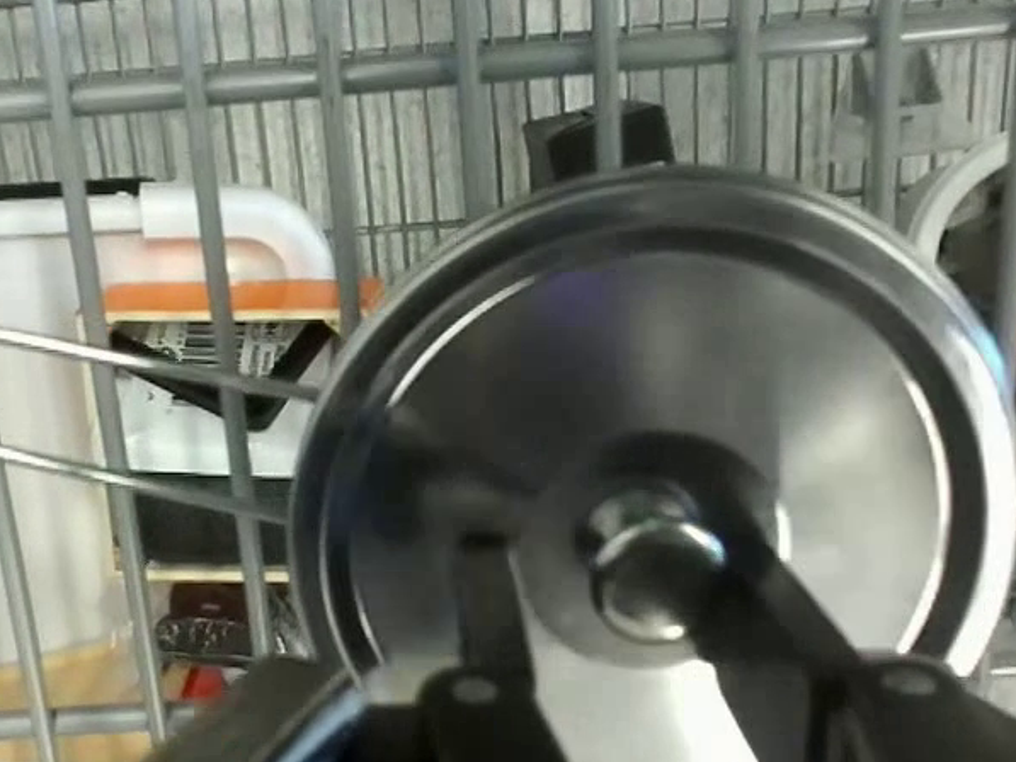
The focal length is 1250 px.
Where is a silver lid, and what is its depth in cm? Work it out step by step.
Position in the image: (679, 339)
Edge pixels: (366, 324), (983, 647)
Apparent size = √((983 - 366)² + (647 - 324)²) = 696 px
Real size ≈ 10.4 cm
Distance = focal length · real size / apparent size = 1250 · 10.4 / 696 = 18.7 cm
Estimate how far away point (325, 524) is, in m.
0.187
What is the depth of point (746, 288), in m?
0.173
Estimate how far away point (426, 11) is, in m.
0.802
